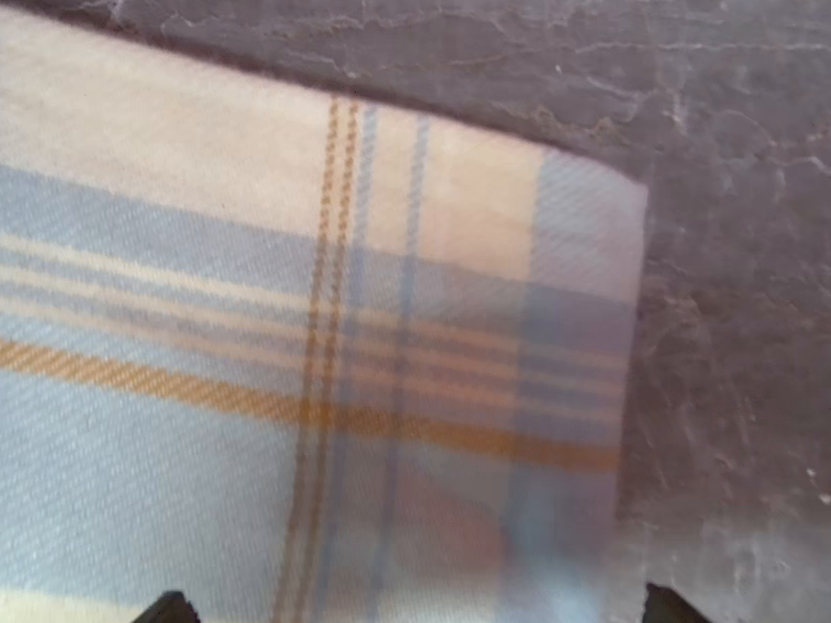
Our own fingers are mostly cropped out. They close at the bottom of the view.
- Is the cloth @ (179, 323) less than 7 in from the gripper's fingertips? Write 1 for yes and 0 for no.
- 1
